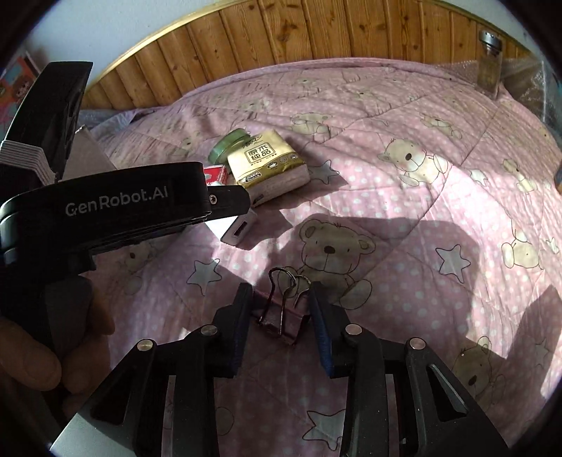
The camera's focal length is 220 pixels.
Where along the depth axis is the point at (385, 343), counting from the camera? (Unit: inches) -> 2.8 in
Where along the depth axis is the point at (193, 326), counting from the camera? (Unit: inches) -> 4.9 in
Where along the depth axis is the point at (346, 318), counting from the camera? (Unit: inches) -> 3.4 in
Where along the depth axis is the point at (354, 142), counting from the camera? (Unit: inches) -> 7.7 in
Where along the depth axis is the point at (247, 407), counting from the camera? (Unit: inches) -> 3.6 in
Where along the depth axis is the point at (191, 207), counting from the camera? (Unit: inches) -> 3.1 in
